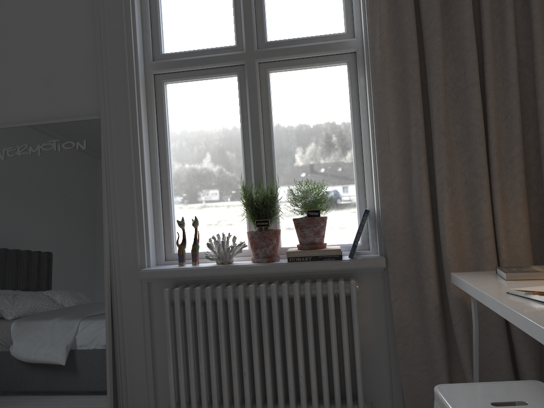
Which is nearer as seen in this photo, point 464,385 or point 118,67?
point 464,385

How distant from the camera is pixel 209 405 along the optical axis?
205 cm

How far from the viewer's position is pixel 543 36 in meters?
1.82

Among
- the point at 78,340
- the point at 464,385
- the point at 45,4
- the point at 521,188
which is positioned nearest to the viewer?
the point at 464,385

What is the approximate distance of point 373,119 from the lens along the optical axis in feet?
6.76

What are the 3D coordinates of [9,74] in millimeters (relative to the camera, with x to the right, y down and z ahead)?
(-1288, -629, 2310)

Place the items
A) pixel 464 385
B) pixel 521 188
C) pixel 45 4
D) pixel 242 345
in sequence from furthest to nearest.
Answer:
pixel 45 4, pixel 242 345, pixel 521 188, pixel 464 385

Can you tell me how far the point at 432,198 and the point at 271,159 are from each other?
74cm

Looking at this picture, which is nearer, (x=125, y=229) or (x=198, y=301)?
(x=198, y=301)

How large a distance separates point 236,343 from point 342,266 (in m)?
0.56

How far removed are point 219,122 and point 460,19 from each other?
44.9 inches

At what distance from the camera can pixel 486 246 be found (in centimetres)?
184

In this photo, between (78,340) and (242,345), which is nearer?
(242,345)

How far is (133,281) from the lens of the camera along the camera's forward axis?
219cm

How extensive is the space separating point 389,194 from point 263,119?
0.69 meters

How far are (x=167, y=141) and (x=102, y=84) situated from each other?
39 centimetres

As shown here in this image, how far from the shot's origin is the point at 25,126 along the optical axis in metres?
2.27

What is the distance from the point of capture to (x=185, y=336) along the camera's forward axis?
6.94 feet

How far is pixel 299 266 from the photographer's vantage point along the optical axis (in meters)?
2.01

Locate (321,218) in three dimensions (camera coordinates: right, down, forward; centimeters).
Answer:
(21, 7, 204)

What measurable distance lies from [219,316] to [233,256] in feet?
0.87

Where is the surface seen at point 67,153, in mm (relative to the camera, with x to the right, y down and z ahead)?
(-969, -232, 2228)

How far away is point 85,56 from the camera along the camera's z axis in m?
2.25
